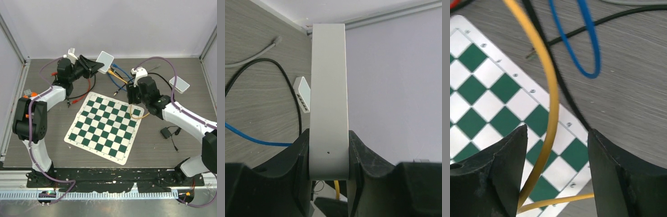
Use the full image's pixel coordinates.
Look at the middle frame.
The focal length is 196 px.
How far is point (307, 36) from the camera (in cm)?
74.8
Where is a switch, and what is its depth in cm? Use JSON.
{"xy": [329, 81], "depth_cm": 12.1}
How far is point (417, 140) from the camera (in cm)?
76.1
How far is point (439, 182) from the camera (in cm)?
3.2
